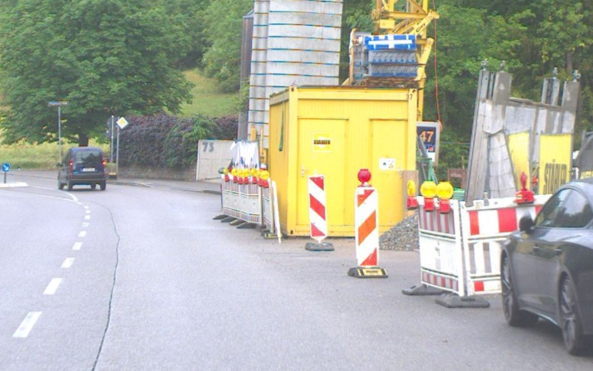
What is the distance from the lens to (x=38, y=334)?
18.6 meters

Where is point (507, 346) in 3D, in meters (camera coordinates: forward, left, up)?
(17.72, -1.73, -1.31)

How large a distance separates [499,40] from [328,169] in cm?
1494

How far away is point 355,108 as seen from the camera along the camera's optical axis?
4100 cm

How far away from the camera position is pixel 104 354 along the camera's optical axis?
1683 centimetres

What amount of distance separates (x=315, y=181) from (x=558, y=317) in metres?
22.9

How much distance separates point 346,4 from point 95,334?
100 ft

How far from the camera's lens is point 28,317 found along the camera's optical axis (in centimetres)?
2002

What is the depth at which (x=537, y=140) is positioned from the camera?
37.6m

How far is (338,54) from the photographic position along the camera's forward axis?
48.6 meters

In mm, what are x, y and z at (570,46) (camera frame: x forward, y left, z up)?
(55508, -7041, 3523)

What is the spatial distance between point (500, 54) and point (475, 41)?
0.87 metres

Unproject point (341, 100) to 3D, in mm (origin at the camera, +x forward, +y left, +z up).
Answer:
(41017, -852, 1606)

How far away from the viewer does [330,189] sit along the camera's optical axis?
1425 inches

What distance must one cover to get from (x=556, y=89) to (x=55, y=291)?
33124 mm

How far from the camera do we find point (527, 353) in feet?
56.1

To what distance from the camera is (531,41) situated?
176ft
